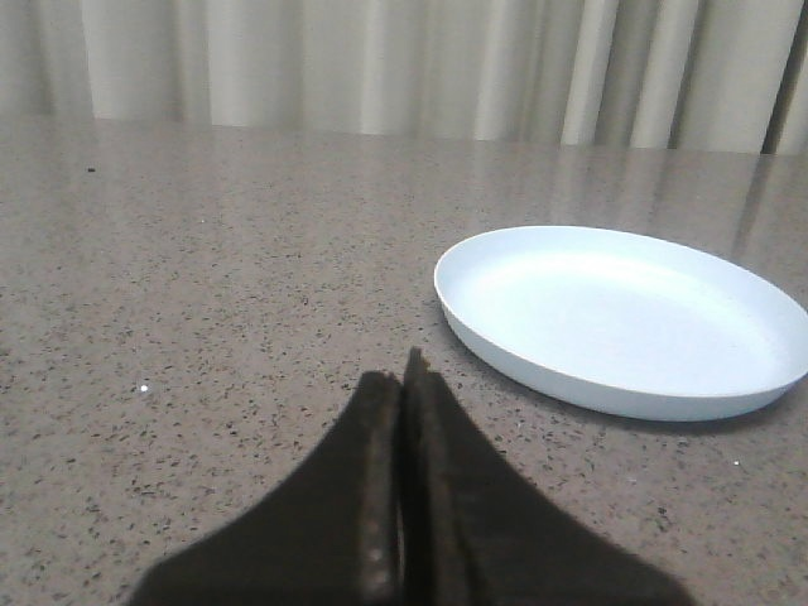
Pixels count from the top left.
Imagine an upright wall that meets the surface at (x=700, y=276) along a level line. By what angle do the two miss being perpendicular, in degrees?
48 degrees
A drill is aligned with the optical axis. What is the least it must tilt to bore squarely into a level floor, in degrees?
63 degrees
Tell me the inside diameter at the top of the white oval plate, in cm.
17.7cm
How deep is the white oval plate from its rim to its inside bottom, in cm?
1.9cm
